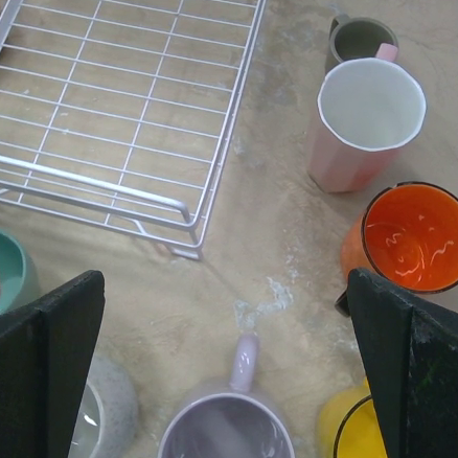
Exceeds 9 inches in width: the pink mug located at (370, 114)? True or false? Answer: False
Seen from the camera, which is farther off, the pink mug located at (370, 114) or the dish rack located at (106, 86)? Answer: dish rack
